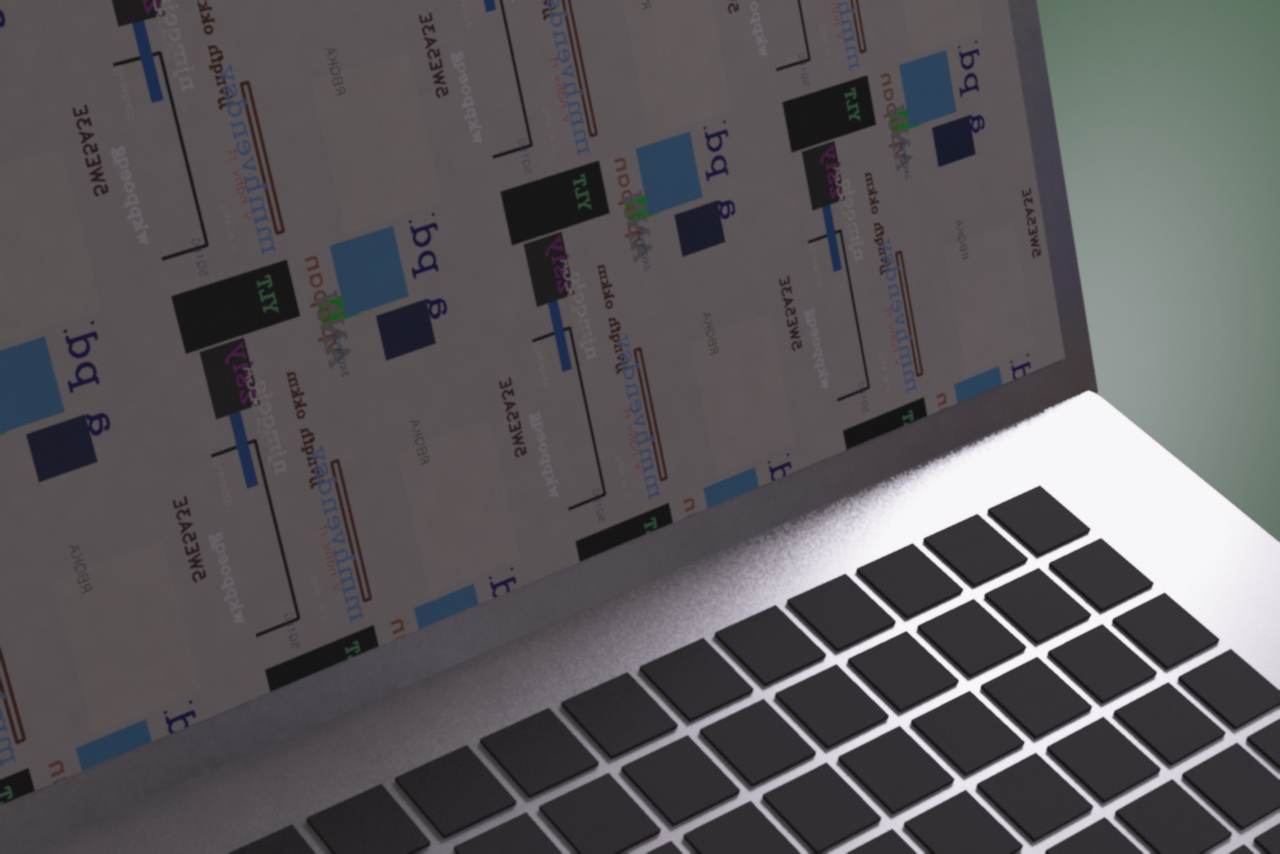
<question>how far the point at (1010, 198) from the point at (911, 111)
Report lengths in centimeters. Number only.</question>
<answer>3.5</answer>
<question>What's the camera depth reading for the point at (1010, 198) (centimeters)? Number only.</question>
<answer>57.7</answer>
<question>How far does the point at (150, 74) lie from the point of view of this shot (centimeters)? Number only.</question>
<answer>45.4</answer>
<question>does the point at (1008, 218) sit further than 70 centimetres away from the lens
True or false?</question>
<answer>false</answer>
<question>Is the point at (1064, 151) farther from the camera than the point at (911, 111)? True or false?</question>
<answer>true</answer>
<question>Work out how far the point at (779, 719) is from the camera's viewpoint. Report lengths in centimeters. Number only.</question>
<answer>50.3</answer>
<question>If you measured straight from the point at (1064, 151) to the point at (1219, 802) with a ruler, what would you get (centimeters)? Number only.</question>
<answer>24.2</answer>
